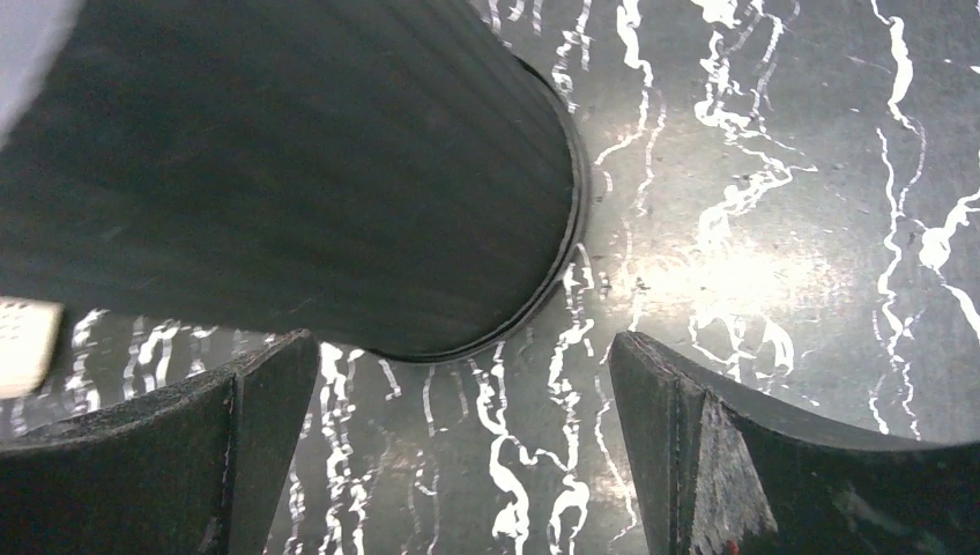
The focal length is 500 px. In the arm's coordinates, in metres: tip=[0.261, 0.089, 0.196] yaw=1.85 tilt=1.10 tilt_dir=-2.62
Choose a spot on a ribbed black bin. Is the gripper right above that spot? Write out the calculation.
Ribbed black bin: pixel (290, 164)
Going straight down, the gripper lands at: (593, 354)
Error right in the picture ≈ -0.047 m
Error up in the picture ≈ 0.054 m
Picture right, in the arm's axes = (cos(yaw), sin(yaw)) = (cos(1.85), sin(1.85)) = (-0.276, 0.961)
Picture up, in the arm's axes = (-sin(yaw), cos(yaw)) = (-0.961, -0.276)
Move = error right × picture right + error up × picture up = -0.047 × (-0.276, 0.961) + 0.054 × (-0.961, -0.276) = (-0.039, -0.060) m
New position = tip + move = (0.261, 0.089) + (-0.039, -0.060) = (0.222, 0.029) m
Length of the move = √((-0.039)² + (-0.060)²) = 0.072 m
Lined up (within 0.02 m)? 0.072 ≥ 0.02, so no
